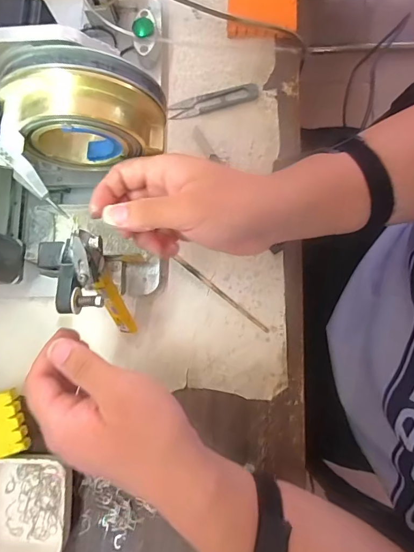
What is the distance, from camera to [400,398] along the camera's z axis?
380 millimetres

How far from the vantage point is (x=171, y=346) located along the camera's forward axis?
0.41 meters

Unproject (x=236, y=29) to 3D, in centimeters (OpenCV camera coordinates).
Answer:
(3.5, -29.6, 43.6)

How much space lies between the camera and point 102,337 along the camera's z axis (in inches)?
16.16

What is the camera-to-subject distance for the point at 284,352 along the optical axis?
16.15 inches

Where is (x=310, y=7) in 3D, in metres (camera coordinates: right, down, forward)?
(0.310, -0.818, 1.104)

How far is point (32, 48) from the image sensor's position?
0.23 meters

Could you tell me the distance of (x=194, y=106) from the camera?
0.44 meters

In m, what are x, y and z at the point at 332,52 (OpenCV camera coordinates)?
(0.367, -0.671, 1.105)

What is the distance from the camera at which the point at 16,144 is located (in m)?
0.26

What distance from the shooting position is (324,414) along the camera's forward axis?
534 mm

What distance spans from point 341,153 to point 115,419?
25.8 cm

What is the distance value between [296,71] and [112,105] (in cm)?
27.4

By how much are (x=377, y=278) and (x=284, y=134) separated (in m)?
0.19

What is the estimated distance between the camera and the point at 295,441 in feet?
1.32
